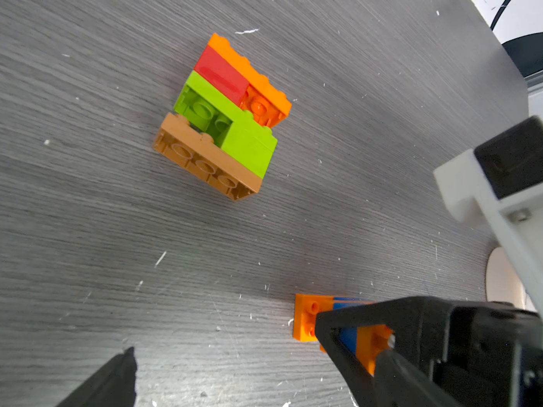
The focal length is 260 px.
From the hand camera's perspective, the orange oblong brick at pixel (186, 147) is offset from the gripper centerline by 0.059 metres up.
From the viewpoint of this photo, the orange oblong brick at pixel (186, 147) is 0.140 metres away.
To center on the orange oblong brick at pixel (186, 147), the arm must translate left.
